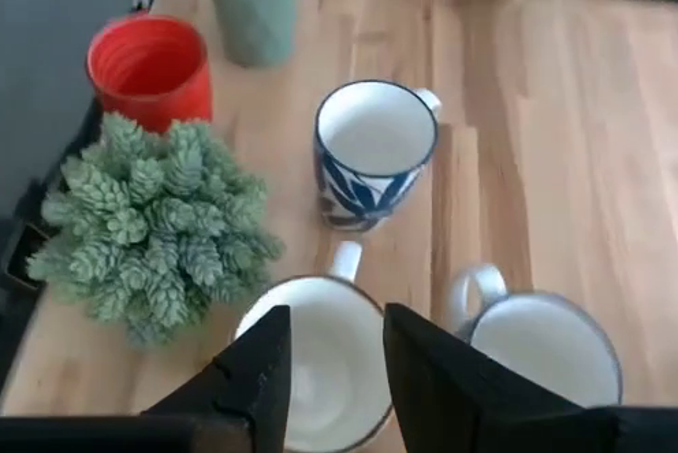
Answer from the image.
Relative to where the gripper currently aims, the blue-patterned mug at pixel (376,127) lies 0.047 metres right and 0.022 metres up.
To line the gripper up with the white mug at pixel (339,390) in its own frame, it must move 0.098 metres down.
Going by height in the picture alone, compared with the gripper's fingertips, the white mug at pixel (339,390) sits lower.
